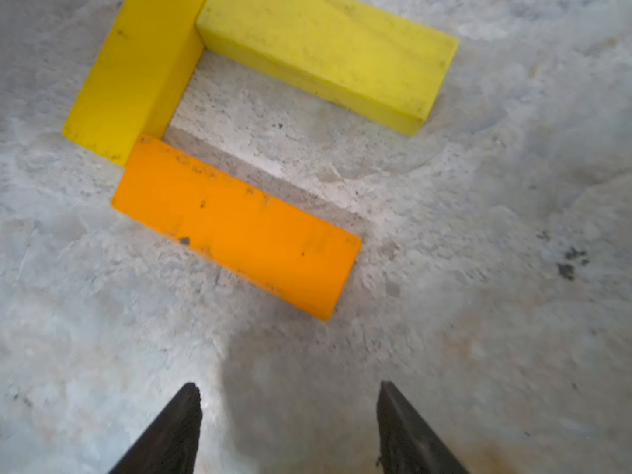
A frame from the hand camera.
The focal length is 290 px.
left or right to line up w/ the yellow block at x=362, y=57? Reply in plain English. Aligning the TCP with the yellow block at x=362, y=57 requires a shift to the right.
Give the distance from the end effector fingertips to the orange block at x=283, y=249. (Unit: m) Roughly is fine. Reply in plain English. Measured from the fingertips, the orange block at x=283, y=249 is 0.04 meters away.
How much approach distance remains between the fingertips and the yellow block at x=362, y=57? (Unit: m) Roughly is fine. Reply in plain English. To be level with the yellow block at x=362, y=57, the gripper must still advance 0.05 meters.
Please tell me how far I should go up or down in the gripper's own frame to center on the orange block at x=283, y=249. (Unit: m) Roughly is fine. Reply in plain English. The gripper's vertical error to the orange block at x=283, y=249, expressed in its own frame, is 0.04 meters up.
